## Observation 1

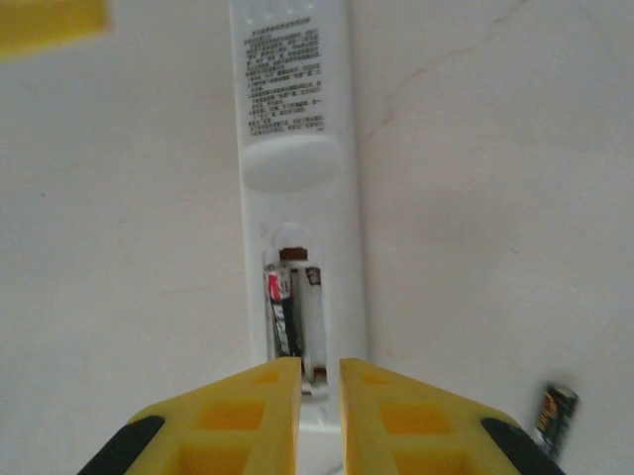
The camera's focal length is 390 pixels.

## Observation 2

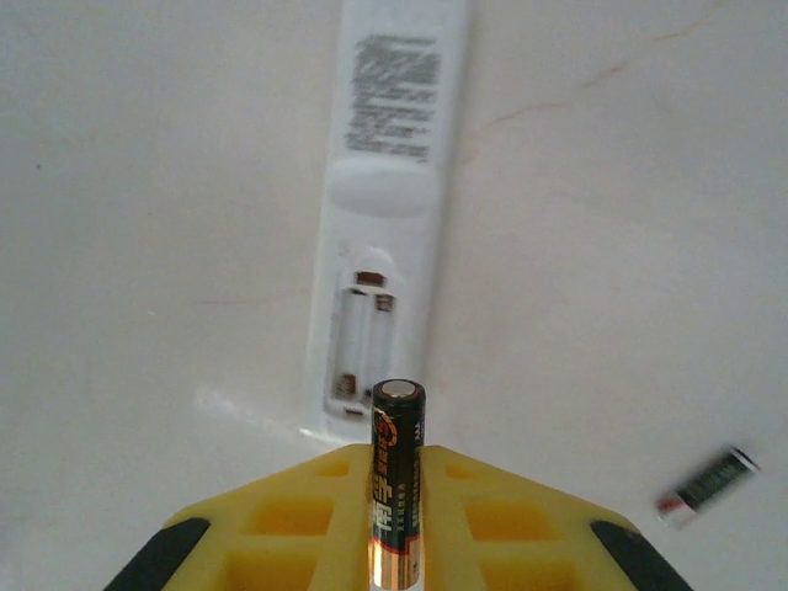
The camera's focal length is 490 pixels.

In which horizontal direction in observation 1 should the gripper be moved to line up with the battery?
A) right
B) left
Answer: A
